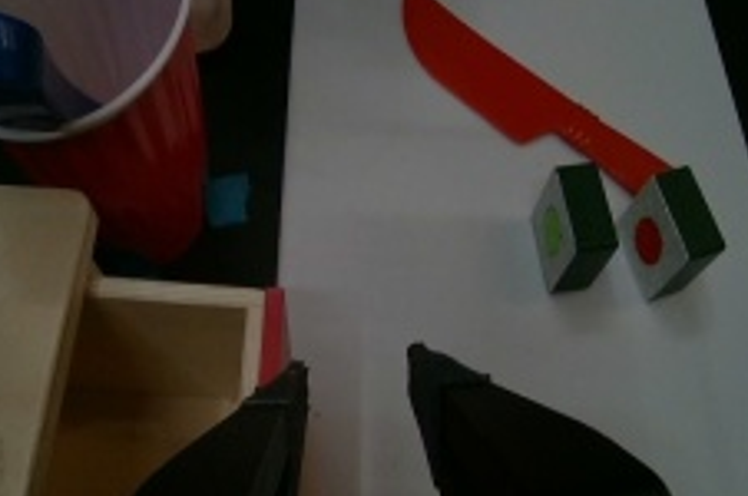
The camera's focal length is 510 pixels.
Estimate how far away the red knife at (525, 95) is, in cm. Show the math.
Physical size ≈ 3.7 cm
Opposite edges: (500, 130), (539, 76)
Size in the image = sqrt((539 - 500)^2 + (130 - 76)^2) = 67 px
Depth = focal length * physical size / size in the image = 510 * 3.7 / 67 = 28.2 cm
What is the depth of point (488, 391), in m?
0.11
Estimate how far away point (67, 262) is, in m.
0.14
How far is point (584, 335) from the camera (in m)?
0.24
